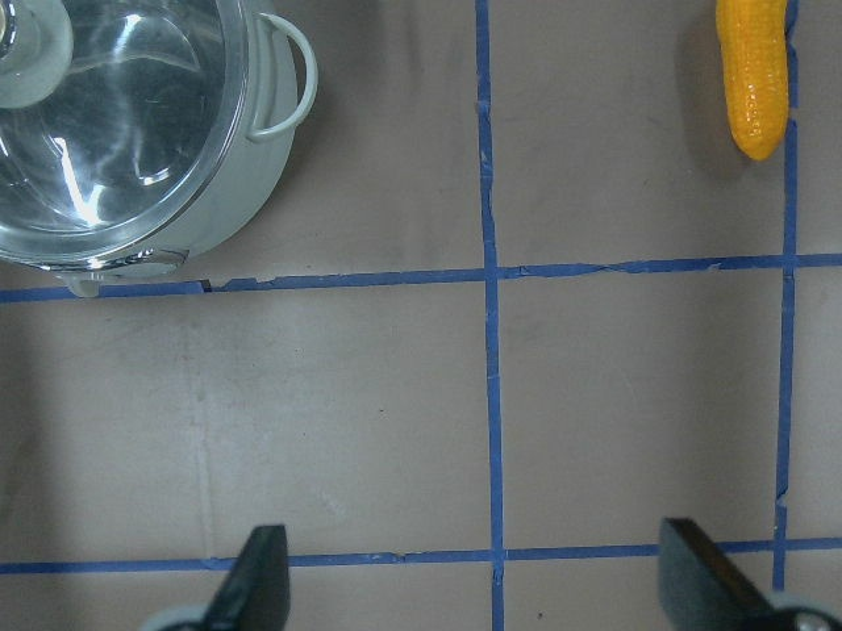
lateral and vertical end effector move to the lid @ column 109, row 150: Left: 0.22 m, up: 0.15 m.
horizontal and vertical end effector correction for the corn @ column 750, row 25: Right: 0.22 m, up: 0.24 m.
jaw tips to the lid @ column 109, row 150 forward along the gripper's axis: 0.26 m.
end effector to the corn @ column 750, row 25 axial: 0.29 m.
